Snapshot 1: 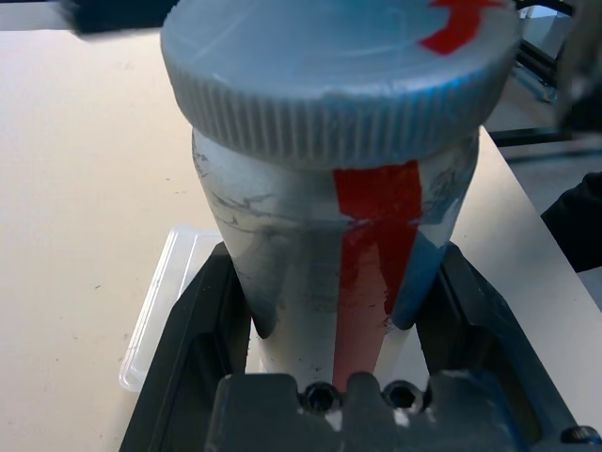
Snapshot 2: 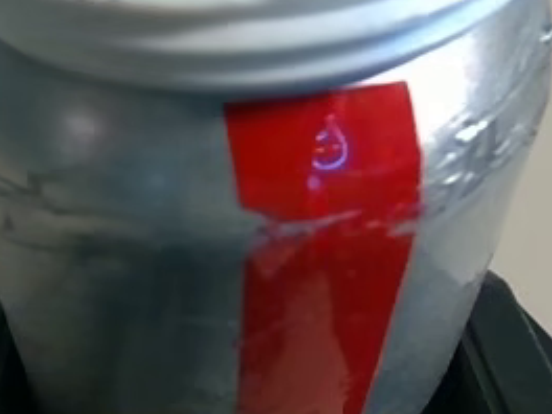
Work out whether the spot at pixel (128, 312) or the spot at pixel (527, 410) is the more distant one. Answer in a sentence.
The more distant is the spot at pixel (527, 410).

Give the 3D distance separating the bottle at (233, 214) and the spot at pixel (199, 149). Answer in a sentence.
It comes to 0.2 inches.

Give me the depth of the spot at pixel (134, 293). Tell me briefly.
Roughly 2.5 inches.

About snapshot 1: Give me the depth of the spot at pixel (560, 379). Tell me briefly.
7.7 inches from the camera.

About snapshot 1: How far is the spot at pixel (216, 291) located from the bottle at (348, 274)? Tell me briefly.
approx 1.4 inches

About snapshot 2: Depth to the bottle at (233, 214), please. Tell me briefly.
Estimated at 2.3 inches.

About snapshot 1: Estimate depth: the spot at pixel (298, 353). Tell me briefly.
Approximately 3.8 inches.

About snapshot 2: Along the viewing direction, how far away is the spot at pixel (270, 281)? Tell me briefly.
Roughly 2.4 inches from the viewpoint.

